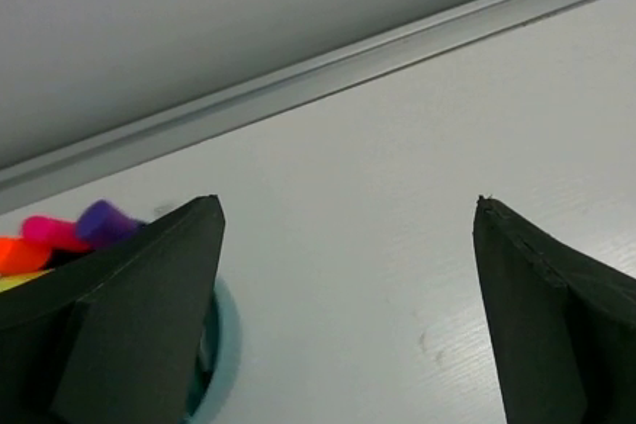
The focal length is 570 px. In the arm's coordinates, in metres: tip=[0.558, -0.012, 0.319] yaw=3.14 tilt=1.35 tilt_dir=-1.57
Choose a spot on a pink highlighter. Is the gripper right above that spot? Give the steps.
Pink highlighter: at (51, 233)
Where the gripper would land: (363, 354)
Gap right in the picture: about -0.172 m
Gap up in the picture: about 0.050 m
Picture right, in the arm's axes = (cos(yaw), sin(yaw)) = (cos(3.14), sin(3.14)) = (-1.000, 0.002)
Picture up, in the arm's axes = (-sin(yaw), cos(yaw)) = (-0.002, -1.000)
Move = gap right * picture right + gap up * picture up = -0.172 * (-1.000, 0.002) + 0.050 * (-0.002, -1.000) = (0.172, -0.050) m
Target = tip + move = (0.558, -0.012) + (0.172, -0.050) = (0.730, -0.062) m
Distance to move = sqrt(0.172^2 + (-0.050)^2) = 0.179 m
Lined up (within 0.02 m)? 0.179 >= 0.02, so no
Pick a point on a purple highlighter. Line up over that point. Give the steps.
Purple highlighter: at (103, 225)
Where the gripper would land: (363, 354)
Gap right in the picture: about -0.143 m
Gap up in the picture: about 0.053 m
Picture right, in the arm's axes = (cos(yaw), sin(yaw)) = (cos(3.14), sin(3.14)) = (-1.000, 0.002)
Picture up, in the arm's axes = (-sin(yaw), cos(yaw)) = (-0.002, -1.000)
Move = gap right * picture right + gap up * picture up = -0.143 * (-1.000, 0.002) + 0.053 * (-0.002, -1.000) = (0.143, -0.053) m
Target = tip + move = (0.558, -0.012) + (0.143, -0.053) = (0.701, -0.065) m
Distance to move = sqrt(0.143^2 + (-0.053)^2) = 0.153 m
Lined up to begin with (within 0.02 m)? 0.153 >= 0.02, so no
